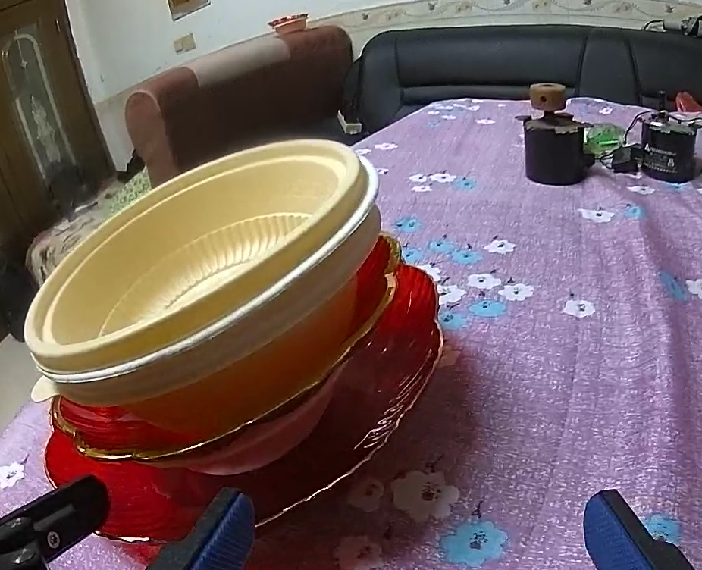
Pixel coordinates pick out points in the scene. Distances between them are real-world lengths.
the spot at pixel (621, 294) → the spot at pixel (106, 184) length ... 314.2 cm.
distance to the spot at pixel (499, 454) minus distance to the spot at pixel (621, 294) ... -6.9 cm.
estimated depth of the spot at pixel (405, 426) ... 19.9 cm.
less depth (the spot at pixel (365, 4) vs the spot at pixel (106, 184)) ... The spot at pixel (365, 4).
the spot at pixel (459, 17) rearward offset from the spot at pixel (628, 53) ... 41.8 cm.
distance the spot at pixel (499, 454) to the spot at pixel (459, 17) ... 179.4 cm.
